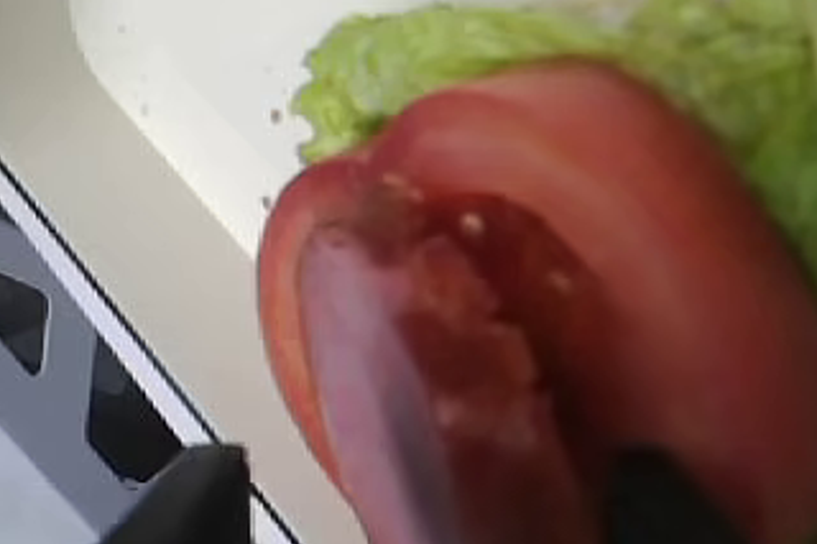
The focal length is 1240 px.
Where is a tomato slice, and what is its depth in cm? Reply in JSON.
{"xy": [680, 264], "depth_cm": 11.6}
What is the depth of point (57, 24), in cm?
25.5
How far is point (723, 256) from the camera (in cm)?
11.6
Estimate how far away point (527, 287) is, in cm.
12.9
